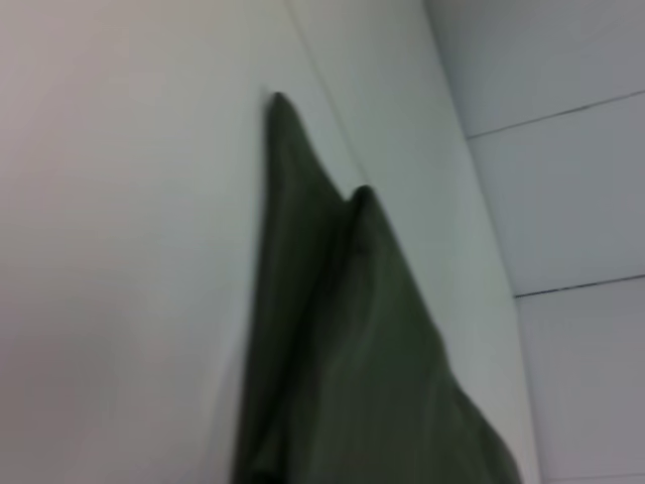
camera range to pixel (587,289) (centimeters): 120.8
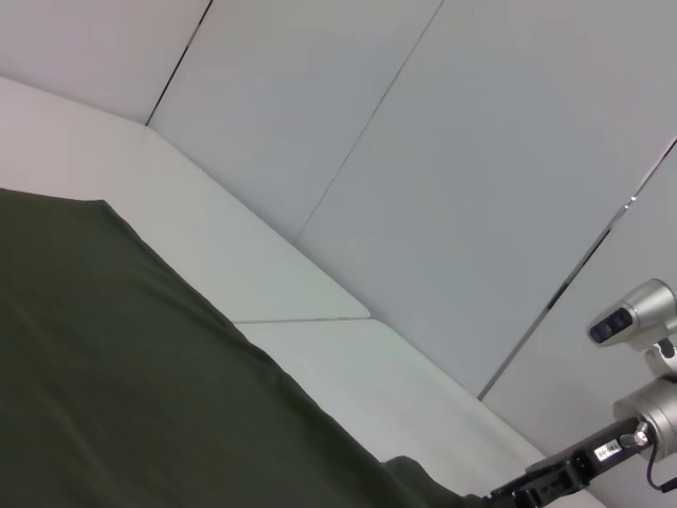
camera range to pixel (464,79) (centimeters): 93.8
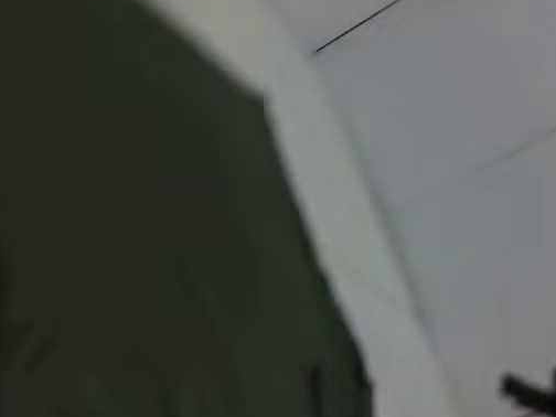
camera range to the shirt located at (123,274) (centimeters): 42.0
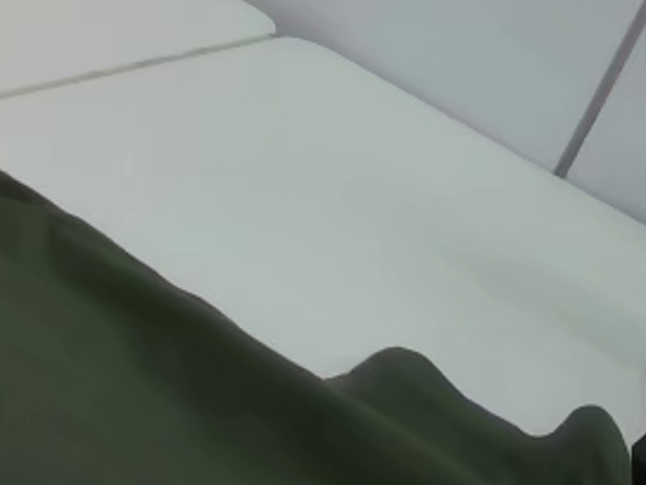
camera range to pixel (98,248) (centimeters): 52.5
